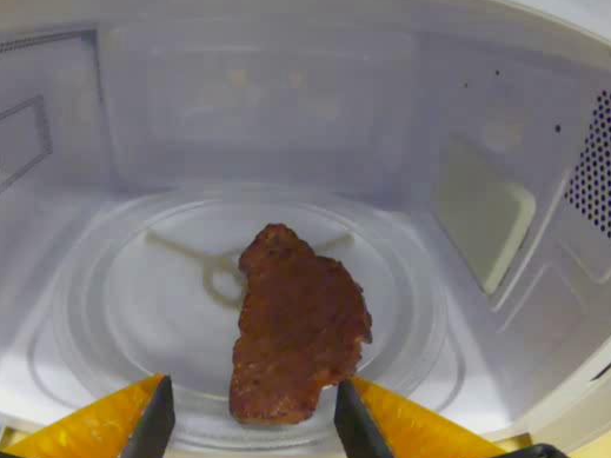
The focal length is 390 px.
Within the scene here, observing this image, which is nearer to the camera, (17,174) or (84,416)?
(84,416)

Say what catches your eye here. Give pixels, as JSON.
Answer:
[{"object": "glass turntable", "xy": [147, 300]}]

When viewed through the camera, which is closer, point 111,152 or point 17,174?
point 17,174

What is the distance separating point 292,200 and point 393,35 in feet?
0.608

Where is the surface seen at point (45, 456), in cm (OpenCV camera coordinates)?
(-6.7, 7.1, 6.6)

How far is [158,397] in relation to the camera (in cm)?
11.6

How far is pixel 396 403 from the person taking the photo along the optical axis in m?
0.119

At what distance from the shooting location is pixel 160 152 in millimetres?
320

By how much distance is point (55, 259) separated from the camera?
213mm

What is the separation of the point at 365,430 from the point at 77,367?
14.5 centimetres

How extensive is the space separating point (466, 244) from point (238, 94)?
0.222m

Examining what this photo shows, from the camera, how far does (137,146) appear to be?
0.313m

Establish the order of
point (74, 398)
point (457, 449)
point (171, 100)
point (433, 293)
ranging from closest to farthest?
point (457, 449)
point (74, 398)
point (433, 293)
point (171, 100)

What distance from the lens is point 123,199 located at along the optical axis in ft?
0.975

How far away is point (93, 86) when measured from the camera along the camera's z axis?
26.7cm

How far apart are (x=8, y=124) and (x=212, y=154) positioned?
0.606 feet

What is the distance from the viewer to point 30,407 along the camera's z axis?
0.412 feet

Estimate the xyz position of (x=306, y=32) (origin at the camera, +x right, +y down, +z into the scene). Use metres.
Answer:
(0.007, -0.179, 0.267)
